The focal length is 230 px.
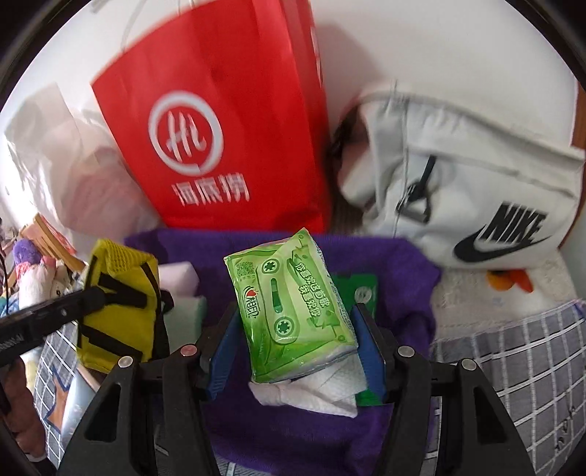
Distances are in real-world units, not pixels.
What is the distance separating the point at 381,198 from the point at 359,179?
0.03m

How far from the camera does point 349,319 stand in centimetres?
10.4

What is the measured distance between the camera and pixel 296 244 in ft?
0.41

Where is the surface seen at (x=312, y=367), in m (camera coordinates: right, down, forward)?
(0.007, 0.054, 0.093)

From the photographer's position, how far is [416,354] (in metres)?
0.07

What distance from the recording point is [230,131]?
16.2 cm

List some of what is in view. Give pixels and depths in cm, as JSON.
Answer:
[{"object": "purple towel", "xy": [396, 264], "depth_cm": 19.3}, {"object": "green tissue pack", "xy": [293, 308], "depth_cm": 10.3}, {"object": "white Nike bag", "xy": [476, 176], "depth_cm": 13.8}]

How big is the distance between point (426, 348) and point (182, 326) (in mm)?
206

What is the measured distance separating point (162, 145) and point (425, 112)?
239 millimetres

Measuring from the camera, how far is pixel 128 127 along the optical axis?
16.2 centimetres

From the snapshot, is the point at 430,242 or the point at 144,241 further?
the point at 144,241

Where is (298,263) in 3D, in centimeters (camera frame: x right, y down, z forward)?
(0.0, 0.8, 11.8)

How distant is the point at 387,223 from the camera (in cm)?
20.4

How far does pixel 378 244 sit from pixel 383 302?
0.06m

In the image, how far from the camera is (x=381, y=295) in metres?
0.19

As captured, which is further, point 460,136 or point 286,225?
point 286,225

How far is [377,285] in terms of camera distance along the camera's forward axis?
0.669ft

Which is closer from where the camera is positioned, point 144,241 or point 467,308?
point 467,308
